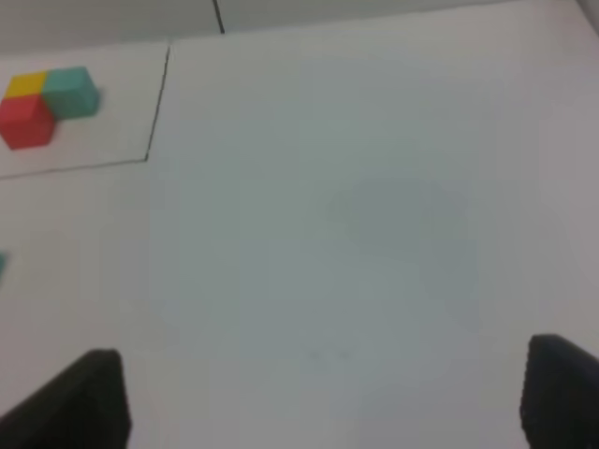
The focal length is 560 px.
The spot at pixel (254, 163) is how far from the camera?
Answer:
21 inches
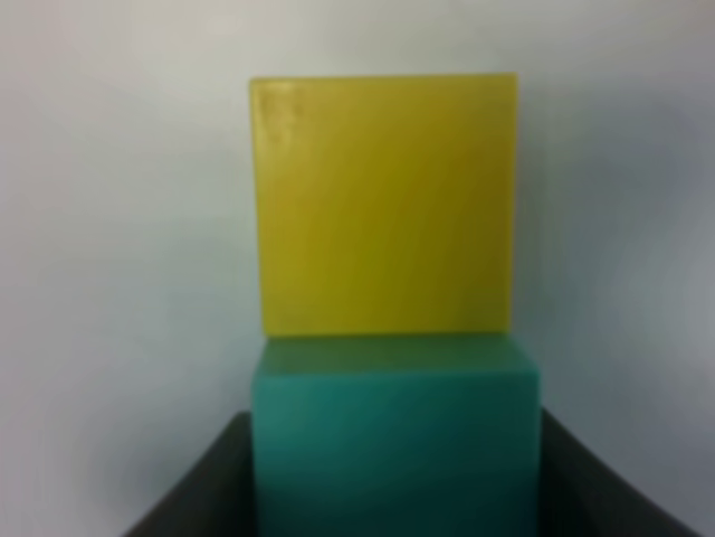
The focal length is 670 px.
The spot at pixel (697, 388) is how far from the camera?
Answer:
6 inches
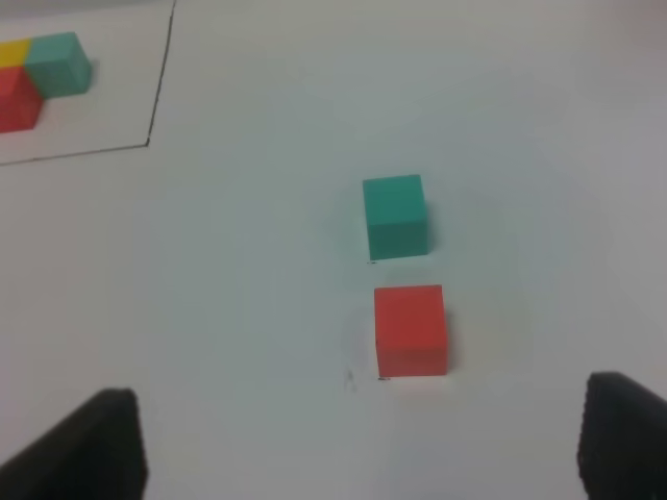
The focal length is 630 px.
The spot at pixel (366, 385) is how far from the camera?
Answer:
14 inches
